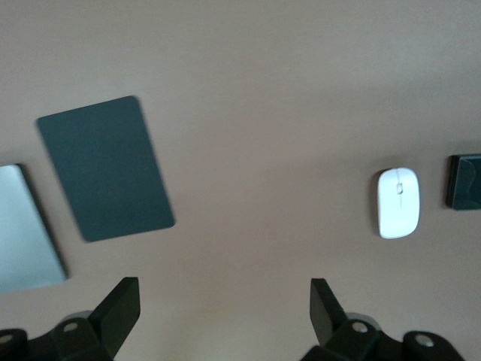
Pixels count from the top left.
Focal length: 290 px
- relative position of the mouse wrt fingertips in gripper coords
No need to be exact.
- 24 centimetres right; 4 centimetres up; 26 centimetres forward
